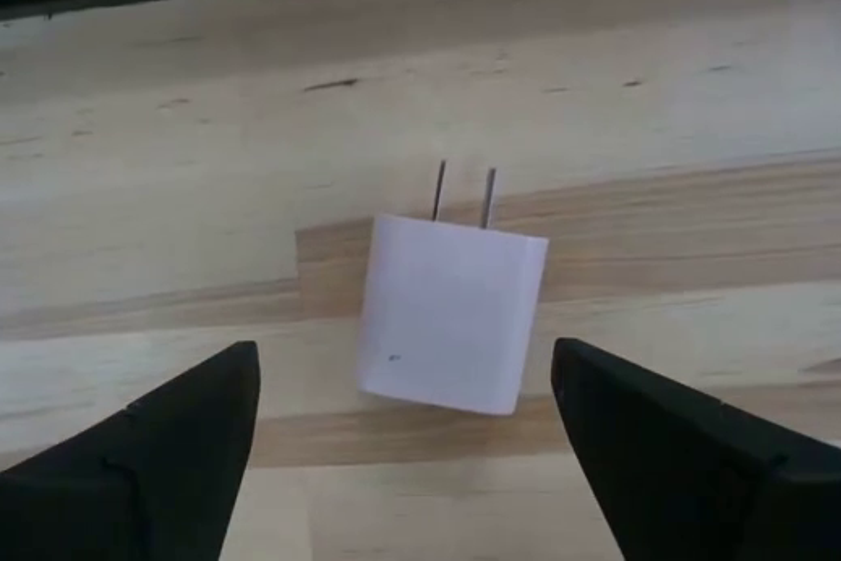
Q1. Figure out the three-component gripper-frame offset to the white plug charger.
A1. 0.010 metres right; 0.001 metres up; 0.018 metres forward

